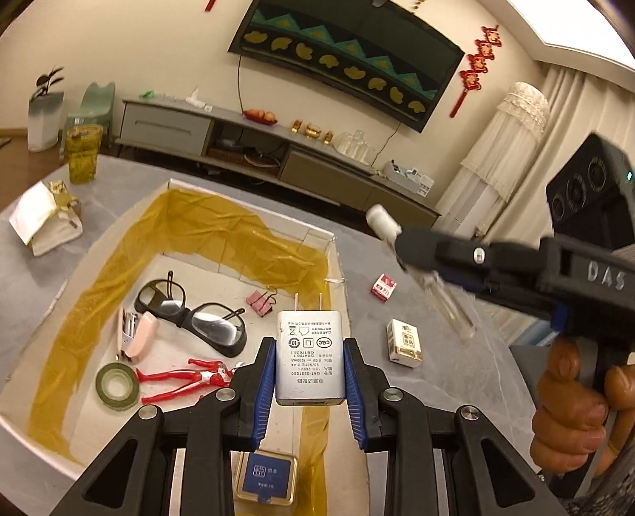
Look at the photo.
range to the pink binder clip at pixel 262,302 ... 0.326 metres.
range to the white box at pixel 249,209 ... 0.285 metres.
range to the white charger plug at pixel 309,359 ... 0.108 metres.
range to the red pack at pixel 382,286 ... 0.472 metres.
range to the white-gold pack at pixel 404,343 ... 0.355 metres.
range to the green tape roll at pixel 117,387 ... 0.160 metres.
